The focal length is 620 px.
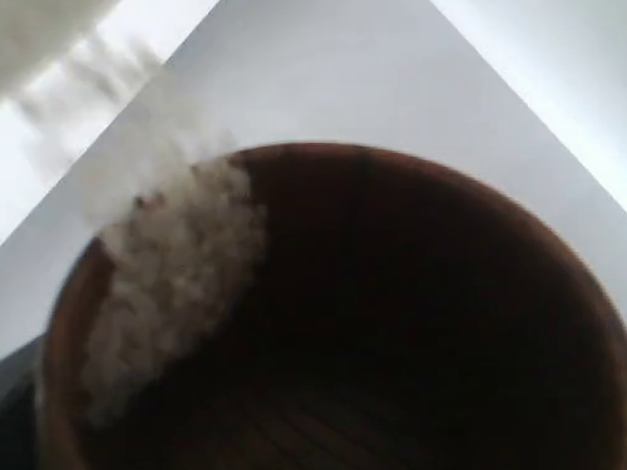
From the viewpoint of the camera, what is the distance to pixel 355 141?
15.16 inches

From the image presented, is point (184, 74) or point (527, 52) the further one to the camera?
point (184, 74)

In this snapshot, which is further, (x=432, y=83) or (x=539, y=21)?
(x=432, y=83)

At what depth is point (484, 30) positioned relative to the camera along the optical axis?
0.321 metres

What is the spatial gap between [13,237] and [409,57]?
0.298 m

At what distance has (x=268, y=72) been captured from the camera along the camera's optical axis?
1.260 ft

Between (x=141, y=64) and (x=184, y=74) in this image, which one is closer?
(x=141, y=64)

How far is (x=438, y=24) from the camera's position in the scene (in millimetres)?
354

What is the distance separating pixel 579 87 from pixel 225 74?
0.676ft

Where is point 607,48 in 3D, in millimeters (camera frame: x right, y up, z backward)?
(142, 90, -302)

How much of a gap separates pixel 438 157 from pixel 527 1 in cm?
10.2

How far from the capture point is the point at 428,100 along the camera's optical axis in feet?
1.205

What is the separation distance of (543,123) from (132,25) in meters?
0.228

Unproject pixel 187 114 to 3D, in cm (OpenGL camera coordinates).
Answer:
(-8.2, 7.9, -39.9)

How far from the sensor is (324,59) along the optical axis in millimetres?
375

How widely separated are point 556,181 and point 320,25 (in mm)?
166

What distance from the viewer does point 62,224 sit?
43.0 cm

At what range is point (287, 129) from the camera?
391 millimetres

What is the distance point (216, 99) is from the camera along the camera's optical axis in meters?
0.394

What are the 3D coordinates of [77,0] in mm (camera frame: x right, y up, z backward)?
(-46, 46, -118)

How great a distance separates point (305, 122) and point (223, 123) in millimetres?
54
